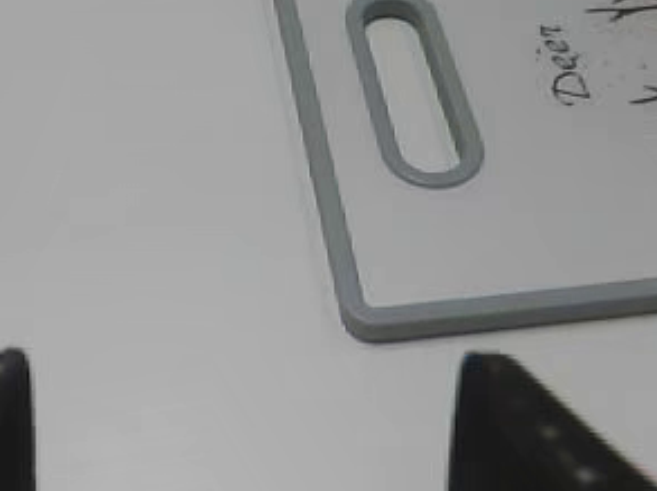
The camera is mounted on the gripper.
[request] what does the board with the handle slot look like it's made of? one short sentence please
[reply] it looks like it's made of plastic.
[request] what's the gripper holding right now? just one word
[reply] nothing
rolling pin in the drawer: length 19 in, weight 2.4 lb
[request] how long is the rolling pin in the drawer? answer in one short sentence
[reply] the rolling pin is 19 in long.
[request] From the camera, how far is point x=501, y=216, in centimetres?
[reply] Point x=501, y=216 sits about 41.8 cm away.
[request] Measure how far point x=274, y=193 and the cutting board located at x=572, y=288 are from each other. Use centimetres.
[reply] I'd say 11.4 cm.
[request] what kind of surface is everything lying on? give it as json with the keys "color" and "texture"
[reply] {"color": "white", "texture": "smooth"}
